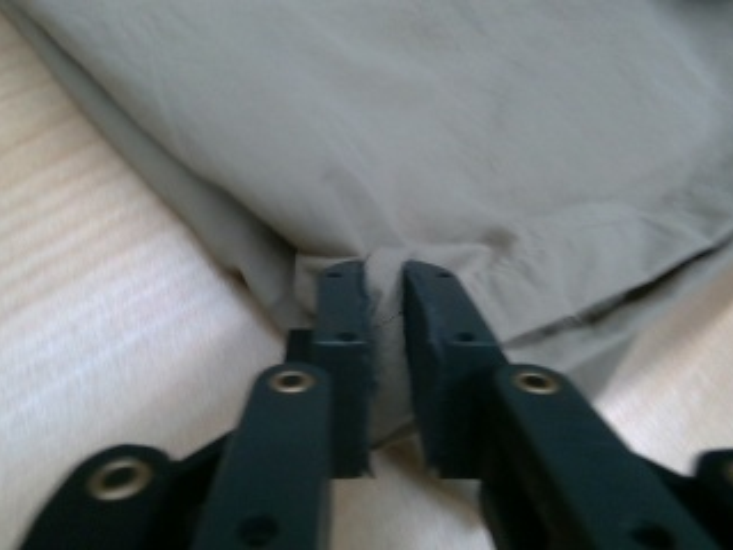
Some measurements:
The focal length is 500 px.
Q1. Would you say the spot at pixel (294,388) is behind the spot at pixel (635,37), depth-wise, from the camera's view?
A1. no

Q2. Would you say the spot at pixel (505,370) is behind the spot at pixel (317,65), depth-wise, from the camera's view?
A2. no

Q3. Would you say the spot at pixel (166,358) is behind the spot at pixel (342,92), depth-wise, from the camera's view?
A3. no

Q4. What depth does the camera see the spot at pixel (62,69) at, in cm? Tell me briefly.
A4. Around 14.6 centimeters.

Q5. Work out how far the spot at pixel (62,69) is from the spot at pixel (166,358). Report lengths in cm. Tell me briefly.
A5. Somewhere around 9.8 centimeters.

